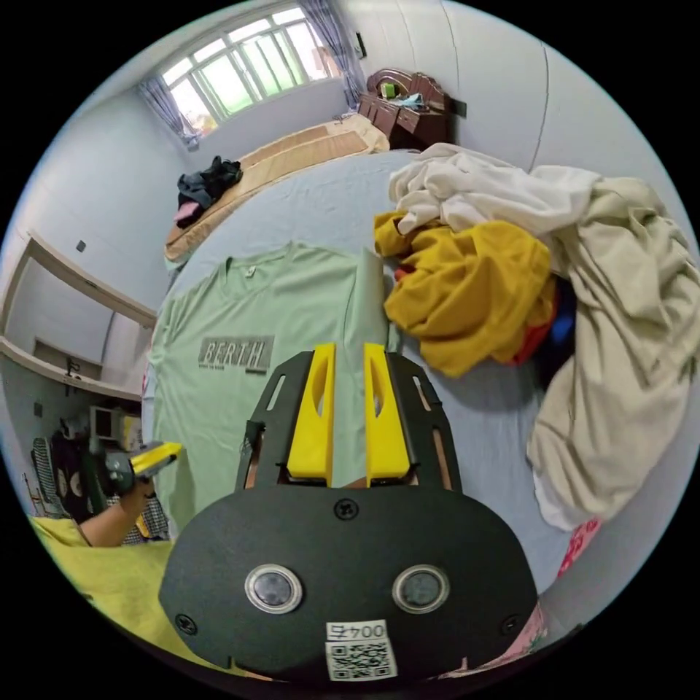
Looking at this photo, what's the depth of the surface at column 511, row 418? 28.6 centimeters
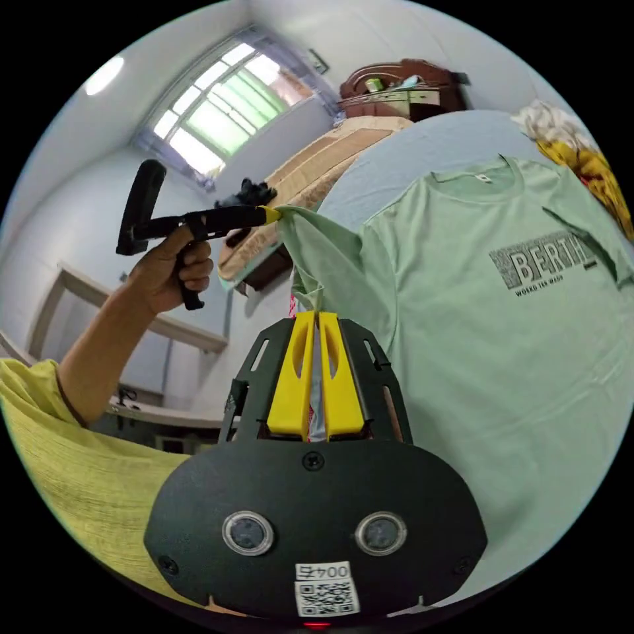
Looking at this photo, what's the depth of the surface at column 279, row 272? 223.4 centimeters
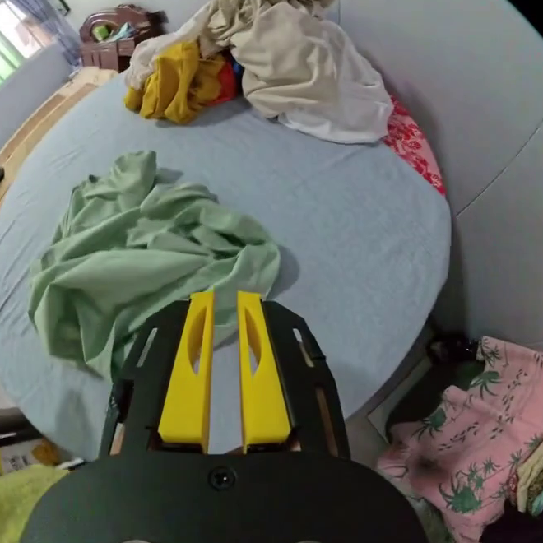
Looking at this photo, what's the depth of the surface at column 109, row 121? 62.1 centimeters
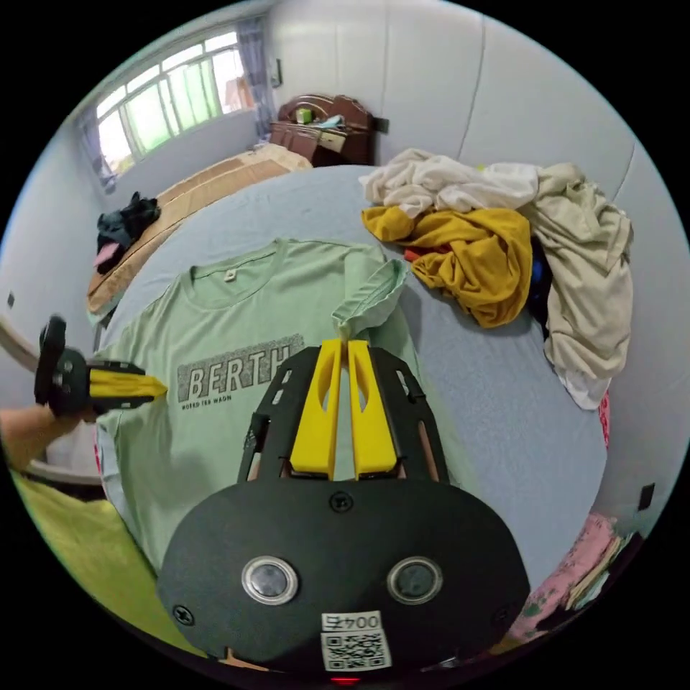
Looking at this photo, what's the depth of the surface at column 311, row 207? 50.6 centimeters
